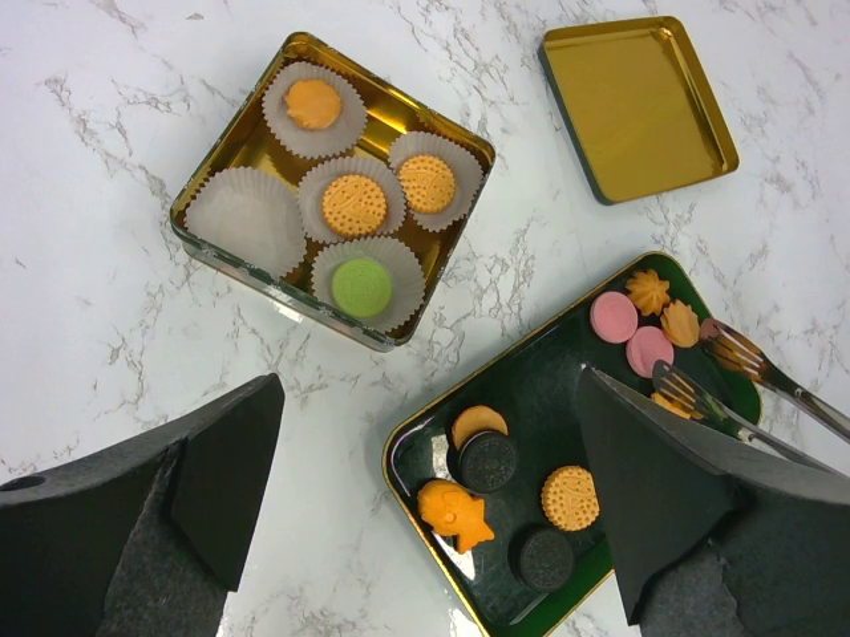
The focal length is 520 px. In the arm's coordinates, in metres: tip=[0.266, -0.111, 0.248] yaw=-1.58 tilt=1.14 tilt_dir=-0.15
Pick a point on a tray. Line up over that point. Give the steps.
Tray: at (526, 384)
Spot straight below the gripper: (339, 423)
Offset right in the picture ≈ 0.146 m
Offset up in the picture ≈ 0.031 m
Picture right, in the arm's axes = (cos(yaw), sin(yaw)) = (cos(-1.58), sin(-1.58)) = (-0.009, -1.000)
Picture up, in the arm's axes = (-sin(yaw), cos(yaw)) = (1.000, -0.009)
Move = offset right × picture right + offset up × picture up = 0.146 × (-0.009, -1.000) + 0.031 × (1.000, -0.009) = (0.030, -0.146) m
Goal = tip + move = (0.266, -0.111) + (0.030, -0.146) = (0.296, -0.257) m
Distance to move = √(0.030² + (-0.146)²) = 0.149 m
Lined up to begin with (within 0.02 m)? 0.149 ≥ 0.02, so no
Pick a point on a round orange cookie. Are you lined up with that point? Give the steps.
Round orange cookie: at (352, 199)
Spot straight below the gripper: (339, 423)
Offset right in the picture ≈ 0.002 m
Offset up in the picture ≈ 0.160 m
Picture right, in the arm's axes = (cos(yaw), sin(yaw)) = (cos(-1.58), sin(-1.58)) = (-0.009, -1.000)
Picture up, in the arm's axes = (-sin(yaw), cos(yaw)) = (1.000, -0.009)
Move = offset right × picture right + offset up × picture up = 0.002 × (-0.009, -1.000) + 0.160 × (1.000, -0.009) = (0.160, -0.003) m
Goal = tip + move = (0.266, -0.111) + (0.160, -0.003) = (0.426, -0.114) m
Distance to move = √(0.160² + (-0.003)²) = 0.160 m
Lined up (within 0.02 m)? 0.160 ≥ 0.02, so no
